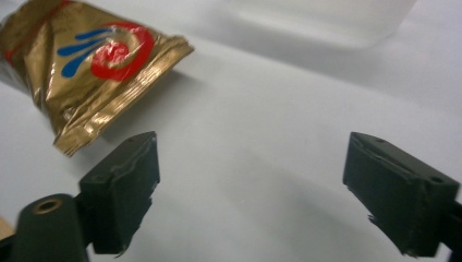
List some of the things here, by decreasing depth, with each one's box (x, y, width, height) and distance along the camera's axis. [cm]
1. white plastic container: [230, 0, 186, 48]; 18.8 cm
2. gold snack packet: [0, 0, 193, 156]; 14.5 cm

